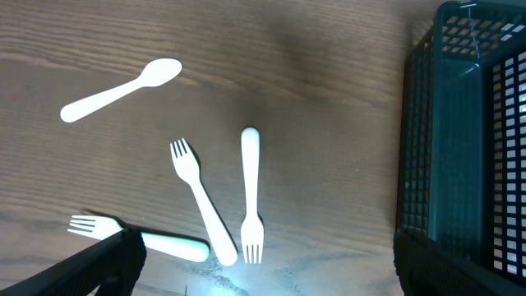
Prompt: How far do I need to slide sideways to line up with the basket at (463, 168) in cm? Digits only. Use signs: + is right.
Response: 24.6

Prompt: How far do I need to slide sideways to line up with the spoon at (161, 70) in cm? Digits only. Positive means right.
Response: -13.2

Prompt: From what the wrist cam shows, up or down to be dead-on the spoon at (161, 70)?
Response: up

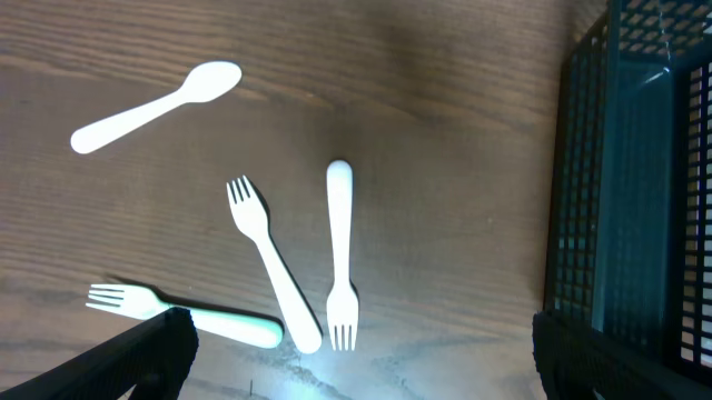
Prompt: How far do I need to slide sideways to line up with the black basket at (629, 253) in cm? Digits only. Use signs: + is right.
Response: 23.4

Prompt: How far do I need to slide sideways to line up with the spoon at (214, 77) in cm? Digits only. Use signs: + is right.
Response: -13.0

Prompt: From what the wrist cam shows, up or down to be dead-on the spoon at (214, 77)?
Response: up

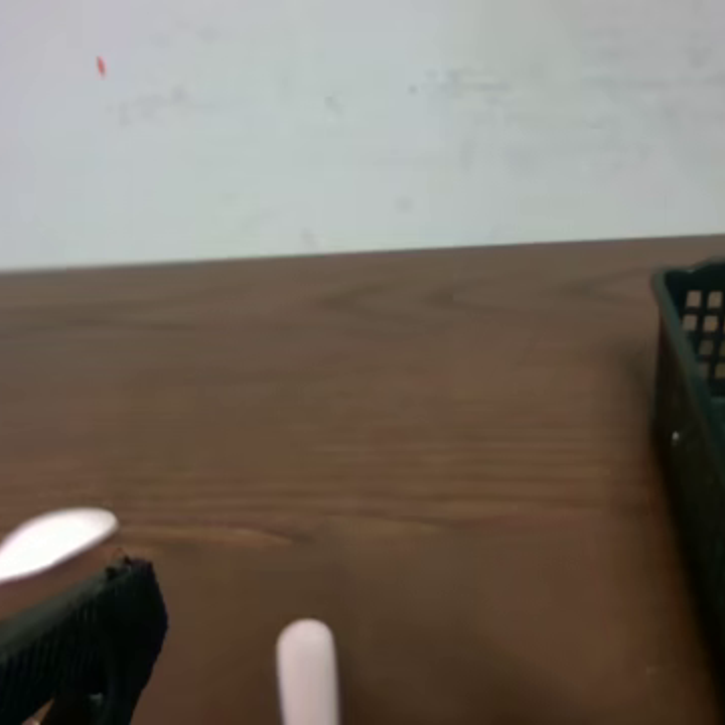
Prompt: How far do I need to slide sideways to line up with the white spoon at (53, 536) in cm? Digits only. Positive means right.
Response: -19.5

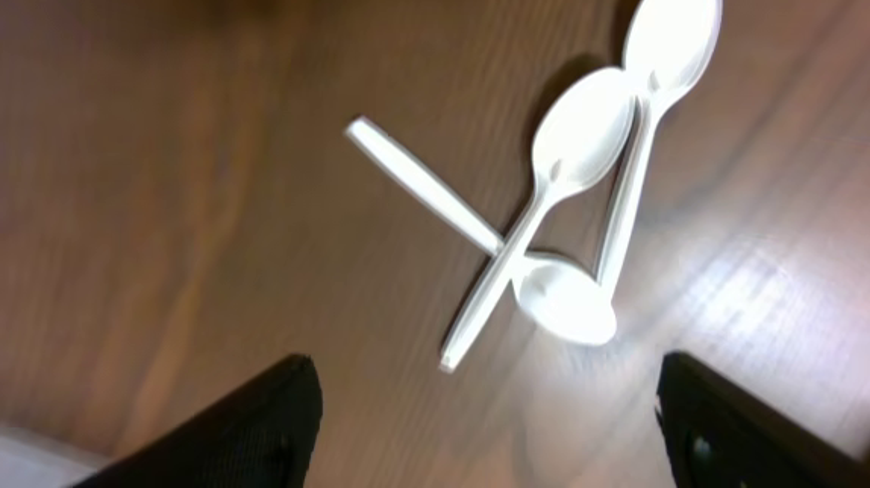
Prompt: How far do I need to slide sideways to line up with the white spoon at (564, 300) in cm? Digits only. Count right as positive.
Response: 4.3

